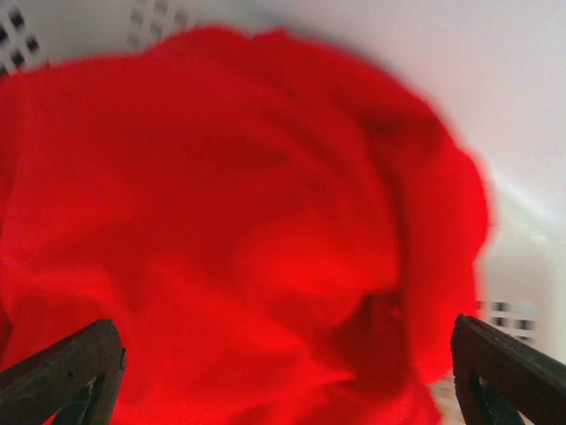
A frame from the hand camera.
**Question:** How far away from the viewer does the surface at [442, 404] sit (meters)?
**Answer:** Approx. 0.219 meters

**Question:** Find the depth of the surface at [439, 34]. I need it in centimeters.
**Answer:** Approx. 14.8 centimeters

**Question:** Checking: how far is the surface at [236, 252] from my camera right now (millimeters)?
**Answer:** Approx. 145 millimeters

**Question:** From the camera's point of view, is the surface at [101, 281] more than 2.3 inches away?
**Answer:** Yes

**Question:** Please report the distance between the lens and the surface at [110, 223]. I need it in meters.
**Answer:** Approx. 0.147 meters

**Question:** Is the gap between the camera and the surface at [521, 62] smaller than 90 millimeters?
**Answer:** No

